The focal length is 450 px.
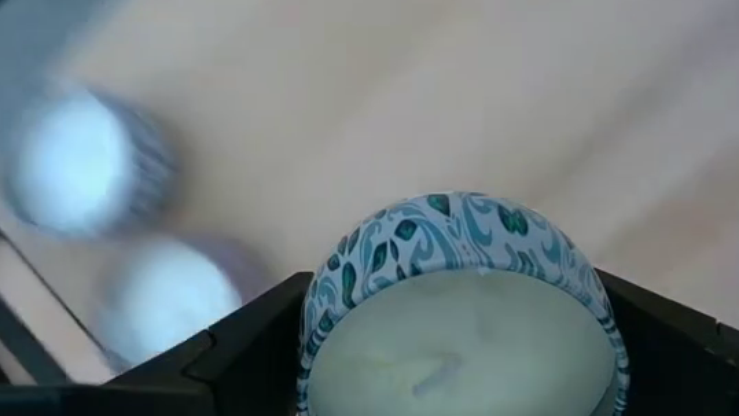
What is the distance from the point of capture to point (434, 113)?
0.327 m

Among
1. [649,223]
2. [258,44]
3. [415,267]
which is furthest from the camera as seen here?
[258,44]

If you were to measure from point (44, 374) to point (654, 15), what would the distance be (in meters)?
0.548

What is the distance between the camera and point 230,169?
35.6 centimetres

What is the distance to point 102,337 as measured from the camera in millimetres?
371

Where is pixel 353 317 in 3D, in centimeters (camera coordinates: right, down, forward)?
(-0.3, 2.0, 8.0)

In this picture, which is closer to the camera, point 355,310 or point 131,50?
point 355,310

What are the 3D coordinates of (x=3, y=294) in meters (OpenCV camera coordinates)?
(-0.306, 0.073, 0.391)

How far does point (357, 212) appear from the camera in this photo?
13.21 inches

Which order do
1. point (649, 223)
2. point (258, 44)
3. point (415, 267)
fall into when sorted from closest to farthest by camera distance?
1. point (415, 267)
2. point (649, 223)
3. point (258, 44)

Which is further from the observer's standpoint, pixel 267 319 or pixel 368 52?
pixel 368 52

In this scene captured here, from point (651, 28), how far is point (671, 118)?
0.066m

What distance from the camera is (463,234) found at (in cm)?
7.5

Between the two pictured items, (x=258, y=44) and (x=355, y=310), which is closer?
(x=355, y=310)

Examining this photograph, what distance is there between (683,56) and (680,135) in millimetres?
55

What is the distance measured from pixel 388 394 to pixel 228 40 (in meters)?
0.339

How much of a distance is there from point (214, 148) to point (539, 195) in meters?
0.250

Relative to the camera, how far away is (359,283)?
0.250 ft

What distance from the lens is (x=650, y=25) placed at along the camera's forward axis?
0.299 metres

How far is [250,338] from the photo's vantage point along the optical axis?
7.3 cm

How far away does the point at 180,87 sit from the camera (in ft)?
1.197

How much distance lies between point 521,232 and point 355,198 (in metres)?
0.262

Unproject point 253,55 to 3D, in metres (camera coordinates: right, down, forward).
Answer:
(-0.090, -0.119, 0.354)
